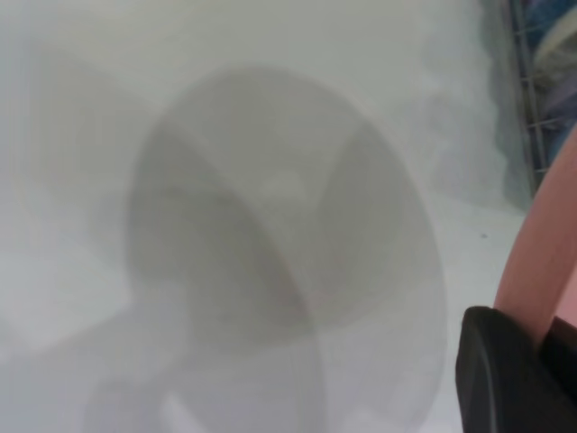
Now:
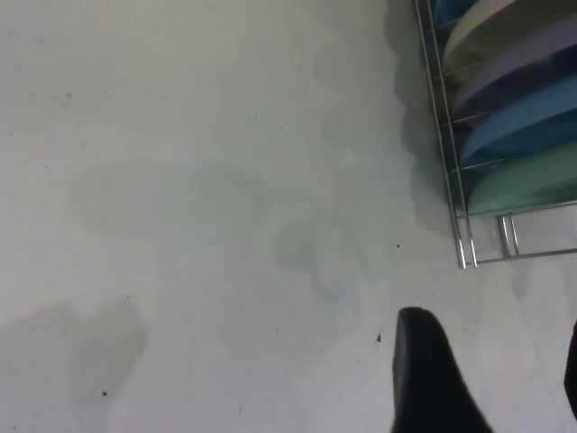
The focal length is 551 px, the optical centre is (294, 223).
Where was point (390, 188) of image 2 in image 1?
[482, 175]
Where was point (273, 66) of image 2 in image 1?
[388, 36]
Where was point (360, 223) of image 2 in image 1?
[454, 202]
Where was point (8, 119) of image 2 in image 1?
[173, 33]
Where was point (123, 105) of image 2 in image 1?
[264, 43]
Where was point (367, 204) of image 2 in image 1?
[461, 185]
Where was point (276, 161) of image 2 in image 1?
[386, 125]
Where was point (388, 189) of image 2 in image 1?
[480, 176]
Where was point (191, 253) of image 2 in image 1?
[311, 193]
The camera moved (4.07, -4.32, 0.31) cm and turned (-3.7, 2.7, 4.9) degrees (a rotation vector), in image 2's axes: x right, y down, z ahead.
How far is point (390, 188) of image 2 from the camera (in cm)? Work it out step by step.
Same point in image 1: (482, 175)
Lens distortion: small
Corrected for the turn = (482, 175) rotated by (3.7, -2.7, -4.9) degrees = (449, 125)
Parallax in y = 125 - 188 = -63 px
Pixels from centre = 125 - 223 = -98 px
Depth = (focal length * move down - pixels from centre * move ahead) / parallax = (551 * (-4.32) - (-98) * 0.31) / (-63) = (-2380.32 - (-30.38)) / (-63) = -2349.94 / (-63) = 37.3 cm
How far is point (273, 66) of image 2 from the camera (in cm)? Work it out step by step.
Same point in image 1: (388, 36)
Lens distortion: small
Corrected for the turn = (388, 36) rotated by (3.7, -2.7, -4.9) degrees = (345, -10)
Parallax in y = -10 - 66 = -76 px
Pixels from centre = -10 - 223 = -233 px
Depth = (focal length * move down - pixels from centre * move ahead) / parallax = (551 * (-4.32) - (-233) * 0.31) / (-76) = (-2380.32 - (-72.23)) / (-76) = -2308.09 / (-76) = 30.4 cm
